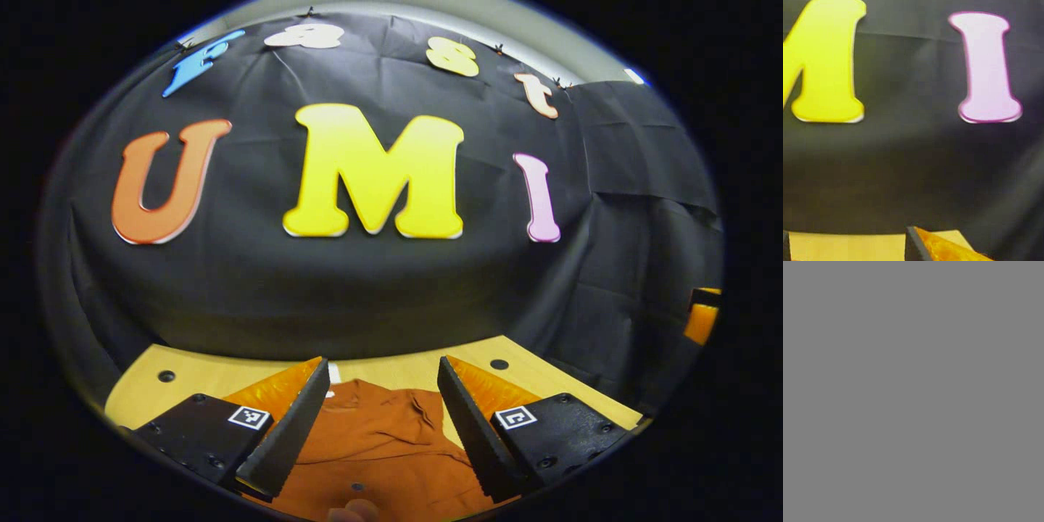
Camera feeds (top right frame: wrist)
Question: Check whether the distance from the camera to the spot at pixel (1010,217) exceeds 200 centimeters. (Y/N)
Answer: N

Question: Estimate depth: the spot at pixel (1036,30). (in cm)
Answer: It's roughly 67.2 centimeters from the lens.

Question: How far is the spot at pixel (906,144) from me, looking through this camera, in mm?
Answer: I'd estimate 612 millimeters.

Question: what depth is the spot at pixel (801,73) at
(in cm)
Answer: It's about 52.8 centimeters away.

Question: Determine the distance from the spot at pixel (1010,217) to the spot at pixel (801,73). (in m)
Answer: Looks like 0.712 meters.

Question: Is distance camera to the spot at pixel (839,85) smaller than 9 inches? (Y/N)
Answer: N

